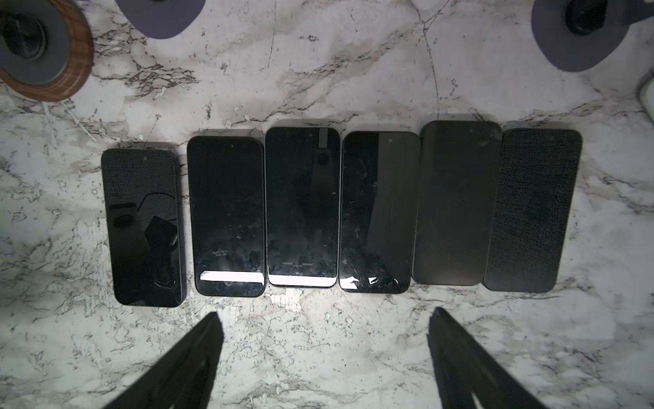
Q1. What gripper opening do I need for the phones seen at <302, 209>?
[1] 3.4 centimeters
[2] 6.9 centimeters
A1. 2

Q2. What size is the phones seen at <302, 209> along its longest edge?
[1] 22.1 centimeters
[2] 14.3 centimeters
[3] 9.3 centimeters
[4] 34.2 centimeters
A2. 2

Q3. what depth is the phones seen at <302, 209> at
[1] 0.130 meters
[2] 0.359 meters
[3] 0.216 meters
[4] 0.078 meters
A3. 3

